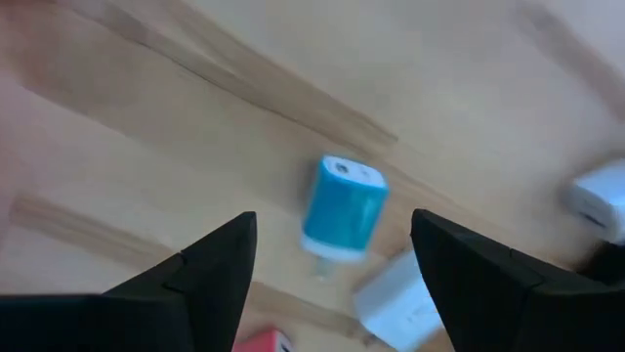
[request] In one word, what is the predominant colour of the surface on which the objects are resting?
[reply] Beige
[request] distance from camera to the surface at (343, 67)? (Unit: cm) Round it. Leave out the unit.
[reply] 14
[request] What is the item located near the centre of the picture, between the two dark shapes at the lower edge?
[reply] A small blue-and-white block-like object
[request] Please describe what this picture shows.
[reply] Two black gripper fingers are positioned above a pale surface with brownish streaks, on which a small blue-and-white object lies near several white objects and a partly visible red one.
[request] Give me the depth of the blue-and-white block at (341, 207). (Unit: cm) Round it. Leave out the unit.
[reply] 13
[request] What distance separates the surface at (560, 132) from the camera? (Unit: cm) Round it. Leave out the unit.
[reply] 16
